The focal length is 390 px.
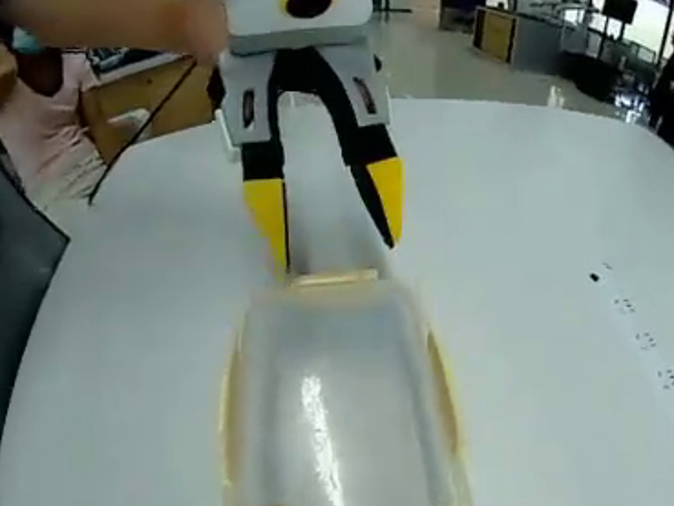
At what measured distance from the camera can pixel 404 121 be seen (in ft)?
1.965

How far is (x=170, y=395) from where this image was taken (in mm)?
252

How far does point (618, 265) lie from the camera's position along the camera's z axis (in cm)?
33.7

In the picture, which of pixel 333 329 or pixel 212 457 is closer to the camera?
pixel 212 457

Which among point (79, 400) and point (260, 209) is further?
point (79, 400)

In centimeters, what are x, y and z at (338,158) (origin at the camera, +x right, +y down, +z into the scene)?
(0.1, -12.8, 50.5)

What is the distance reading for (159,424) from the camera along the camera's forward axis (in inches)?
9.24

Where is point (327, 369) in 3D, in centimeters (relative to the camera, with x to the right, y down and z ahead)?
(-0.7, 8.3, 26.4)

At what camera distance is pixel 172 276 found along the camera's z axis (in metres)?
0.350

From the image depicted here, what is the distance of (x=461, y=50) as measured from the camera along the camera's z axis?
4485 mm

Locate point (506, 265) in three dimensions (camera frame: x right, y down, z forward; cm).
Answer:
(15.9, 0.8, 33.7)

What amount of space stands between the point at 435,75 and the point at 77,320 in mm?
3733

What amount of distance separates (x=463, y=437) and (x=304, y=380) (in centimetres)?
11.6

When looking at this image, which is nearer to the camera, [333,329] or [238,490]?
[238,490]

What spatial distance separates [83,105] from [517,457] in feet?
4.085

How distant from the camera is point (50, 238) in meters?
0.393

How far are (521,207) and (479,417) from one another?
275 mm

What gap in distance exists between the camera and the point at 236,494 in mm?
198

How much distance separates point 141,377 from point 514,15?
201.97 inches

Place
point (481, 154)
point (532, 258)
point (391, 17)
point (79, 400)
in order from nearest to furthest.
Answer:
1. point (79, 400)
2. point (532, 258)
3. point (481, 154)
4. point (391, 17)

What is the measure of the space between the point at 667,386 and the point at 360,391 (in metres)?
0.271

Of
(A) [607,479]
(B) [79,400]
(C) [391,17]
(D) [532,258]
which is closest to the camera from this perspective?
(A) [607,479]

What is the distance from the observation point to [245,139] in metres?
0.194
